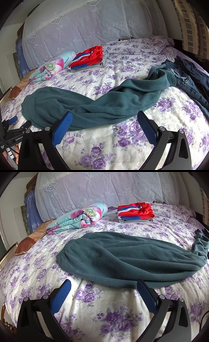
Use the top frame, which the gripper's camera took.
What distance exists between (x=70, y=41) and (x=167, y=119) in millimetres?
961

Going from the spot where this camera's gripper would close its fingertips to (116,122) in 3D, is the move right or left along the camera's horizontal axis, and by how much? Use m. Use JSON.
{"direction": "right", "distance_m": 0.020}

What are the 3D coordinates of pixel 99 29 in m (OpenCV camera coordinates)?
(-0.052, -0.558, 0.593)

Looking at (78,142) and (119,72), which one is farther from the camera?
(119,72)

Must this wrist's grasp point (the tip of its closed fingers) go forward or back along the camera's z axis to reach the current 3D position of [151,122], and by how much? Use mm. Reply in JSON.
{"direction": "back", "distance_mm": 55}

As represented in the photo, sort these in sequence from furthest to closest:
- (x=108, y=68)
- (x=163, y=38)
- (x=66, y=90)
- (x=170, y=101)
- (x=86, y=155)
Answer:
1. (x=163, y=38)
2. (x=108, y=68)
3. (x=66, y=90)
4. (x=170, y=101)
5. (x=86, y=155)

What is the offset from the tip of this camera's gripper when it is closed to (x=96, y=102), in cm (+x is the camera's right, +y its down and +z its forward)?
(-2.0, -0.9, 3.7)

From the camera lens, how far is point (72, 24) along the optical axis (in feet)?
1.911

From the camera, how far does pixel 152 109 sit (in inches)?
5.93

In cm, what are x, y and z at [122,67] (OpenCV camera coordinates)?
(8.6, -10.5, 37.2)

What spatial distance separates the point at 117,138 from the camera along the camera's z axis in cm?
12.0

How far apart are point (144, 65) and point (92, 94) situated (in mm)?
290

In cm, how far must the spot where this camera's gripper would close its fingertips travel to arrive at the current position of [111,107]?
1.6

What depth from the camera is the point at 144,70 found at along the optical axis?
311mm

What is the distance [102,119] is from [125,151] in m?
0.070

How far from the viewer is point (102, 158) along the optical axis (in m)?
0.090

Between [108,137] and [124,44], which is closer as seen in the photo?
[108,137]

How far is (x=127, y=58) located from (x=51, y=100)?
1.563 feet

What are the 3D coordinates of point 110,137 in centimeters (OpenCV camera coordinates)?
(1.0, 8.6, 12.3)

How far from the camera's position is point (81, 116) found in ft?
0.444

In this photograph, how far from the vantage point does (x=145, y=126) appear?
80mm

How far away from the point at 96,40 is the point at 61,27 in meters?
0.456

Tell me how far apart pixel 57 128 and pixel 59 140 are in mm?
16

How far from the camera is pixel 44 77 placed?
18.59 inches

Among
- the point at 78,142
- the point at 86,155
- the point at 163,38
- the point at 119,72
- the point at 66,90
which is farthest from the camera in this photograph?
the point at 163,38

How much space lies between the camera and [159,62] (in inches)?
14.93

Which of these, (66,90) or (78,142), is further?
(66,90)
